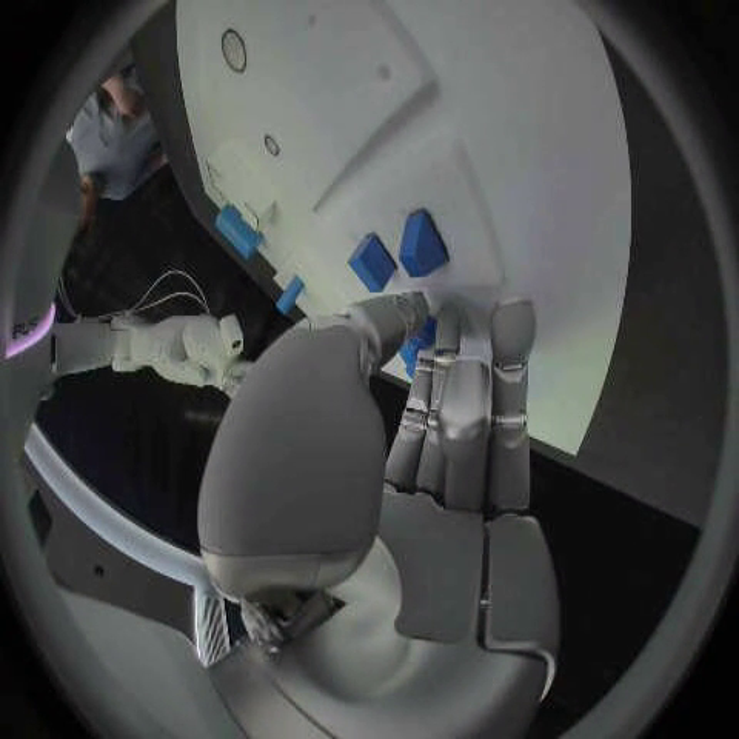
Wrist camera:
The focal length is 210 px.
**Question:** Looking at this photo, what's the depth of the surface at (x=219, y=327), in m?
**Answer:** 0.323 m

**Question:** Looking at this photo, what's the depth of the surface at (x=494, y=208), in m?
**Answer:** 0.060 m

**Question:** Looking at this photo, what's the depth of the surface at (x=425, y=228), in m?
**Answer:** 0.075 m

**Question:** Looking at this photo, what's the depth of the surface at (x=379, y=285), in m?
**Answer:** 0.110 m

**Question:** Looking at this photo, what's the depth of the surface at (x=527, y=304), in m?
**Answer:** 0.080 m

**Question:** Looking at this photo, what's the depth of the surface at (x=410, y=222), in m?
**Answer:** 0.078 m

